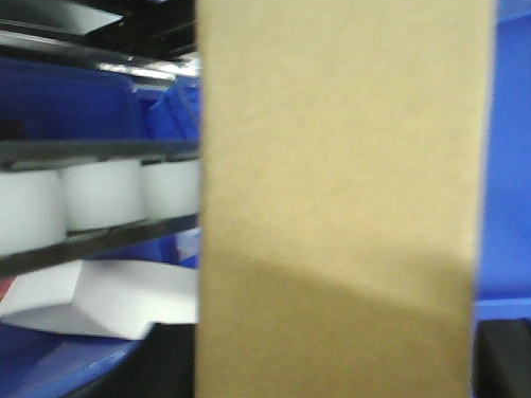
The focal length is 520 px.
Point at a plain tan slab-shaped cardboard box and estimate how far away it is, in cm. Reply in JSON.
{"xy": [347, 82], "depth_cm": 9.0}
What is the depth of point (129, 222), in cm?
23.3
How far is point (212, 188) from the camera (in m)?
0.094
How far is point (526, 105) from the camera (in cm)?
25.8
